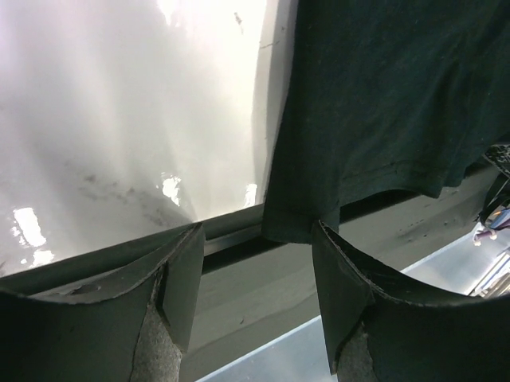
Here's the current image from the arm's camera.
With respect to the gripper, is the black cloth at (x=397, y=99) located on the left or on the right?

Right.

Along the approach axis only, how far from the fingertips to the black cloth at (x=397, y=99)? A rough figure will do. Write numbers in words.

Forty-eight millimetres.

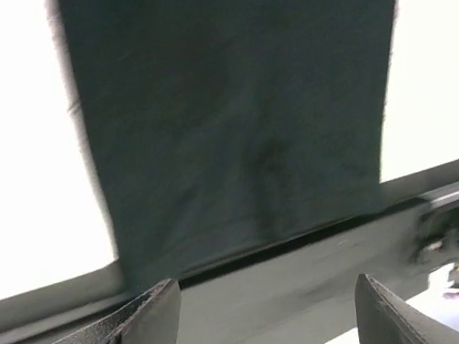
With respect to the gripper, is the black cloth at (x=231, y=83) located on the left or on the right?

Left.

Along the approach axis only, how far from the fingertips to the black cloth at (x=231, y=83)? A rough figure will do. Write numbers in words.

One hundred seventy-one millimetres.

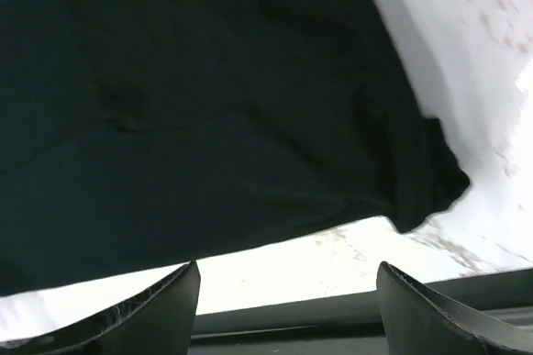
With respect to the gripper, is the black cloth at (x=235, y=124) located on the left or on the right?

Left.

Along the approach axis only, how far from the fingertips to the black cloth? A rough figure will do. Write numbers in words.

One hundred thirty-five millimetres.

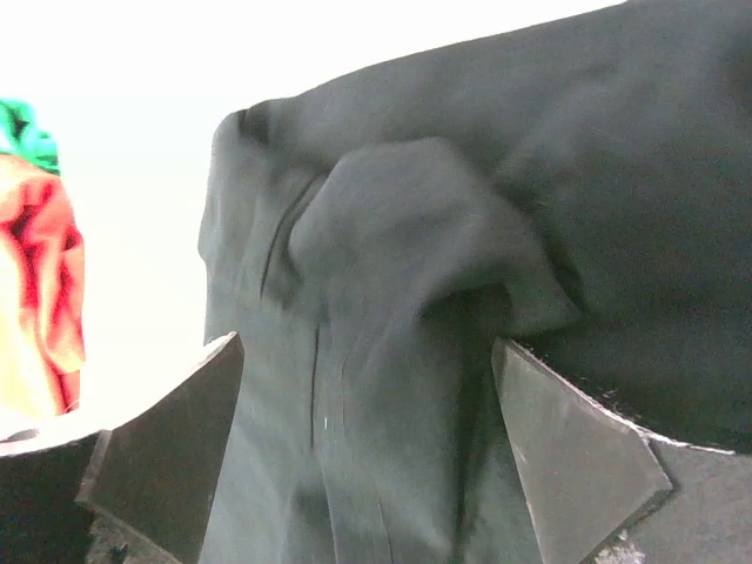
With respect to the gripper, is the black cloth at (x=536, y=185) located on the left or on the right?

Right.

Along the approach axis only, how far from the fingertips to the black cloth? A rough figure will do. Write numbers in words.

Twenty millimetres.

